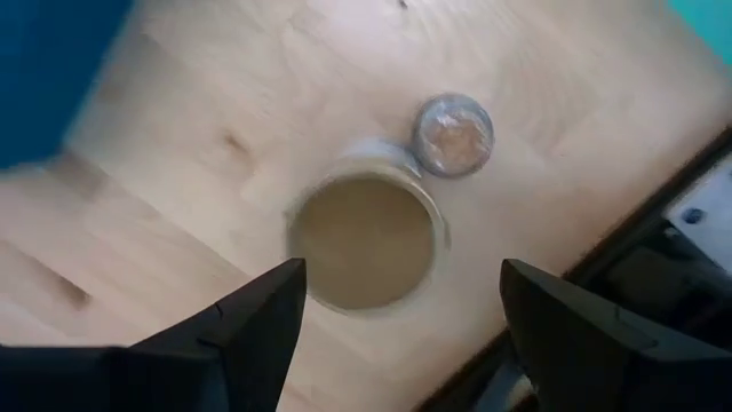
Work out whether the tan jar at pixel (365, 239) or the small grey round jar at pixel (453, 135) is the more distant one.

I'd go with the small grey round jar.

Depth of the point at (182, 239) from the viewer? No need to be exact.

Around 263 millimeters.

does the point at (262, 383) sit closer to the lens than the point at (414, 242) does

yes

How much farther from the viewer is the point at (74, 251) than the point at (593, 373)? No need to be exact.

It's 202 millimeters deeper.

